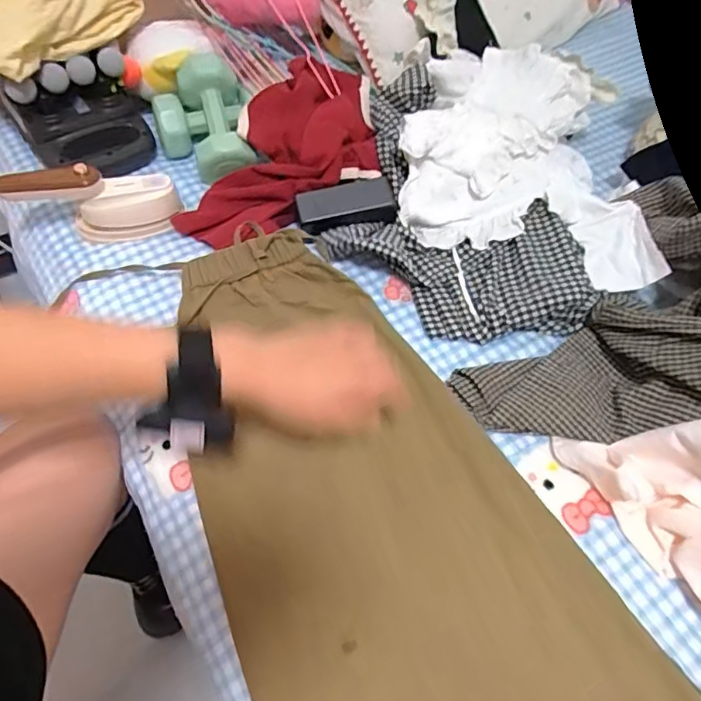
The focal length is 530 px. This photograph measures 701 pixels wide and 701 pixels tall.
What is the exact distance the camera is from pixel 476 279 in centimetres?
66.2

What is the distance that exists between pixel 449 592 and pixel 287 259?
0.384 metres

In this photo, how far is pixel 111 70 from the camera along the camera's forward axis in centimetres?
70.4

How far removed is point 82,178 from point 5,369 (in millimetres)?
392

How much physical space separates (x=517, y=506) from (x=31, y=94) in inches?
29.49

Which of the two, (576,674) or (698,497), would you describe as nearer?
(576,674)

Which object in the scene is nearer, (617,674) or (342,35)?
(617,674)

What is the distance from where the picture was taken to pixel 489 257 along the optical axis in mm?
671

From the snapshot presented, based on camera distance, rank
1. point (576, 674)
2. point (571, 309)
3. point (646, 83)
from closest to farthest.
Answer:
1. point (576, 674)
2. point (571, 309)
3. point (646, 83)

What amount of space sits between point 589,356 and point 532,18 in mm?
689

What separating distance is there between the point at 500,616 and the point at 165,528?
32.5cm

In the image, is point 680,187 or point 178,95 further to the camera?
point 178,95

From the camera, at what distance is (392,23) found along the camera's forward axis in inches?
32.83

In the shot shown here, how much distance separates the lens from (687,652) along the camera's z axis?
46.8 centimetres

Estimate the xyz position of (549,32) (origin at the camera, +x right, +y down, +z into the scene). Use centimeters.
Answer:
(36.8, -58.7, 97.7)

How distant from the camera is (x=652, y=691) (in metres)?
0.422

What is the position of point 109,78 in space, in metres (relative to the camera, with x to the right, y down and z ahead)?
(-0.323, -0.365, 0.708)

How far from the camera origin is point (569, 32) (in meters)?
1.003

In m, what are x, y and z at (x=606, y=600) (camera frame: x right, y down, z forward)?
(0.226, 0.221, 0.466)

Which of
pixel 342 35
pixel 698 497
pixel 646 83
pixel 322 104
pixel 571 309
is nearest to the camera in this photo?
pixel 698 497

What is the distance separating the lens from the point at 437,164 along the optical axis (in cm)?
67.9

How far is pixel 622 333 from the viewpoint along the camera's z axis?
1.973 feet

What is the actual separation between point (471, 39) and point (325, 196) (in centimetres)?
39.2
